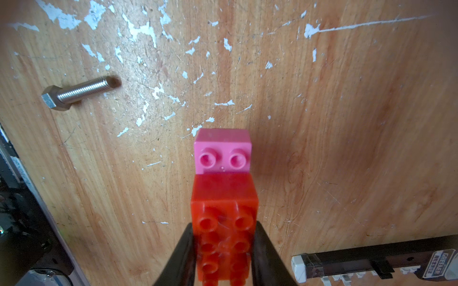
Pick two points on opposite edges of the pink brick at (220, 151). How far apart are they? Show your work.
Actual size ~ 2.9 cm
Edges: (194, 151), (251, 151)
Size in pixels = 251 - 194 = 57 px
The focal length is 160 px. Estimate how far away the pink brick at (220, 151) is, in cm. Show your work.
Distance from the camera = focal length * actual size / size in pixels = 160 * 2.9 / 57 = 8.1 cm
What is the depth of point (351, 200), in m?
0.228
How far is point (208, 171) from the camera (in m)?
0.085
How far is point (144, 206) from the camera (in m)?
0.243
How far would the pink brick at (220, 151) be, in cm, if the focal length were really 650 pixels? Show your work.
Distance from the camera = focal length * actual size / size in pixels = 650 * 2.9 / 57 = 33.1 cm
